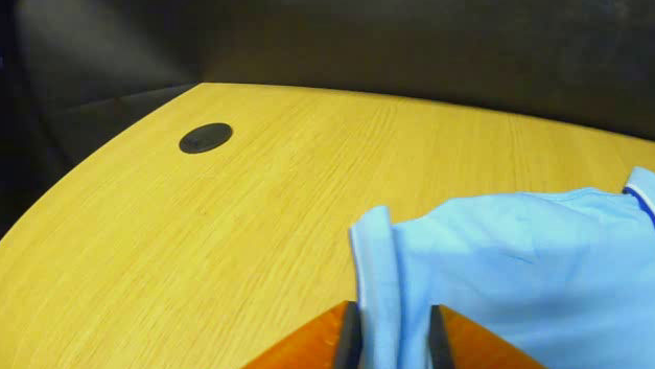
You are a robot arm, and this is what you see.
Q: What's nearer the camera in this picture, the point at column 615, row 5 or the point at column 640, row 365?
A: The point at column 640, row 365.
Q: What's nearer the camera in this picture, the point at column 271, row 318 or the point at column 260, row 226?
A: The point at column 271, row 318.
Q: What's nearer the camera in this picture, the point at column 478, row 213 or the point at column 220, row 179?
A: The point at column 478, row 213.
